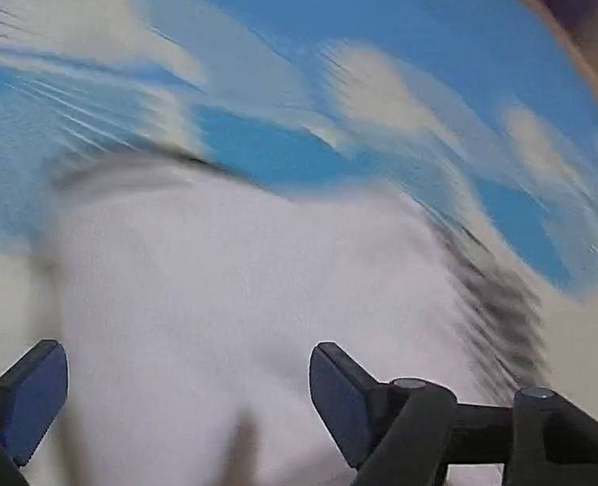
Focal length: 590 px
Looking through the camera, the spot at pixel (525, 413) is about 0.092m away.
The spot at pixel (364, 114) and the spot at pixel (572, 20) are 1.207m apart.
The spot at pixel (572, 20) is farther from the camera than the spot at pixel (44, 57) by 1.044m.
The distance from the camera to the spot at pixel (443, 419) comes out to 0.091m.
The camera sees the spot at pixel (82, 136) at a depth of 0.335m.
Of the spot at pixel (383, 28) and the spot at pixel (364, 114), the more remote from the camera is the spot at pixel (383, 28).
